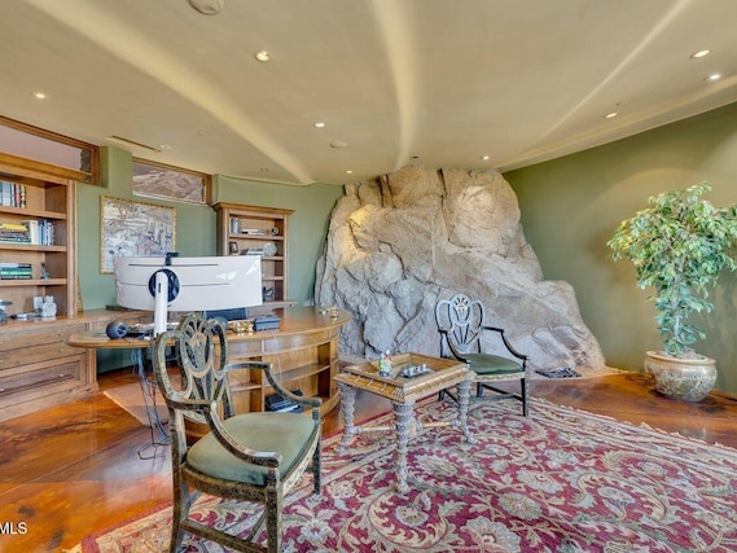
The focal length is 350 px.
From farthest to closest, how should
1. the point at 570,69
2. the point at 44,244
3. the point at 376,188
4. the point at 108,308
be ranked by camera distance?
the point at 376,188 > the point at 108,308 > the point at 44,244 > the point at 570,69

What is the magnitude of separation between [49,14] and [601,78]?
3.71m

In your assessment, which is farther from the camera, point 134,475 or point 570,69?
point 570,69

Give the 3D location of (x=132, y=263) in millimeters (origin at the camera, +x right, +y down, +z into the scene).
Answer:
(-1344, -75, 1944)

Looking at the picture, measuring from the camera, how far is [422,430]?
256 cm

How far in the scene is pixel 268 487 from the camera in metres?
1.30

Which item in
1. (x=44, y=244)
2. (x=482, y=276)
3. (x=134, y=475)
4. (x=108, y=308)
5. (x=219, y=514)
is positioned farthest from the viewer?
(x=482, y=276)

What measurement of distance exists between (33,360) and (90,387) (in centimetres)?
59

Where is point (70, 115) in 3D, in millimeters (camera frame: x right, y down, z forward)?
(-2680, -1445, 3038)

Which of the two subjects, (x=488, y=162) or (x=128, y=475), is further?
(x=488, y=162)

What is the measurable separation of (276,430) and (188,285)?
3.13ft

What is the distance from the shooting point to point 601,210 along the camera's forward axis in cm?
469

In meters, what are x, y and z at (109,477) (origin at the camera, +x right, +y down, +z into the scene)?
(-1.54, 1.19, 2.01)

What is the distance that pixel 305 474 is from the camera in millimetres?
2054

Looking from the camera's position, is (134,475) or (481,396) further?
(481,396)

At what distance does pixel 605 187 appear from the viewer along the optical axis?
4.64 meters

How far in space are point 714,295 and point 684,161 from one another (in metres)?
1.46

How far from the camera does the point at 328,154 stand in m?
4.37

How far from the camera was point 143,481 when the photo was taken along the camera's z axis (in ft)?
6.55

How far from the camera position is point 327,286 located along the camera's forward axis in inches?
223

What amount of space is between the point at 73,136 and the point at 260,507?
4161 mm

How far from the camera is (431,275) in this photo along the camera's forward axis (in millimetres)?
5136

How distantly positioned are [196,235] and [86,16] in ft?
10.4
